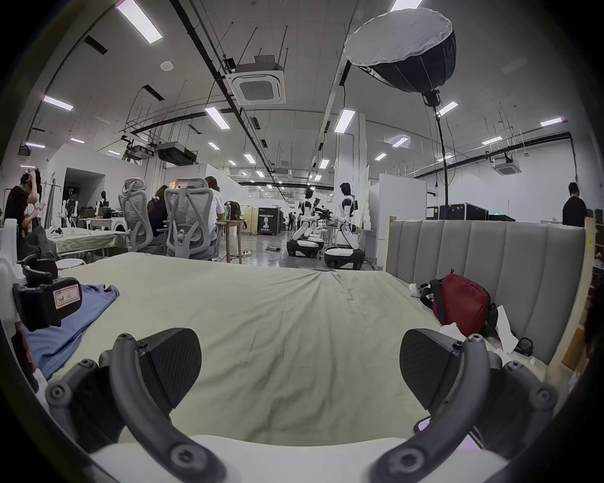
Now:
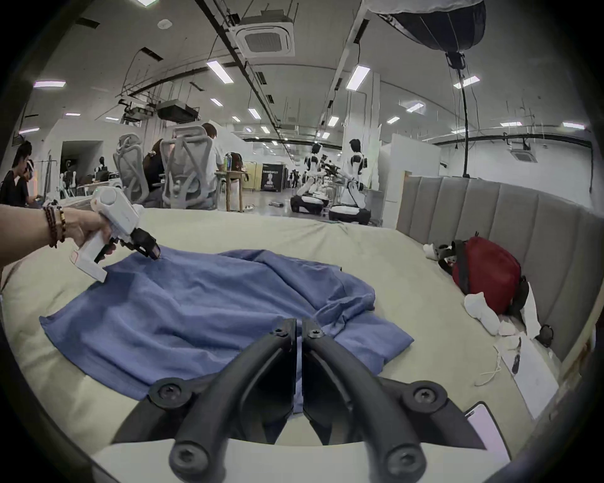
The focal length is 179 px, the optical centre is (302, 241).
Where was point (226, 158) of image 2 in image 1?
[225, 207]
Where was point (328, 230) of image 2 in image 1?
[322, 279]
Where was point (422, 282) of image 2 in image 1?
[403, 320]
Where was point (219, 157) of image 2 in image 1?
[219, 207]
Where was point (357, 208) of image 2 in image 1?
[351, 250]
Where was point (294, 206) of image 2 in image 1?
[291, 250]
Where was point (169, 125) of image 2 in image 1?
[168, 167]
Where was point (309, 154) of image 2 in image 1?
[303, 198]
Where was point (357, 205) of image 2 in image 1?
[351, 246]
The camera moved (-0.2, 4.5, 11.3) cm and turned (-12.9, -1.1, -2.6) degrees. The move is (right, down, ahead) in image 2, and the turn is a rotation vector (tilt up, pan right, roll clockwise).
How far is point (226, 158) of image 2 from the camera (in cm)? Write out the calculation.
Match in image 1: (225, 207)
Lens distortion: too large to triangulate
Depth by eye ≈ 175.4 cm
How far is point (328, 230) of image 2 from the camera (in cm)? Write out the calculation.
Match in image 1: (322, 279)
Lens distortion: small
Without the rotation = (322, 279) rotated by (12.9, 1.1, 2.6) degrees = (324, 239)
Shift in y = 239 - 230 = 9 px, too small to triangulate
Depth by eye ≈ 80.4 cm
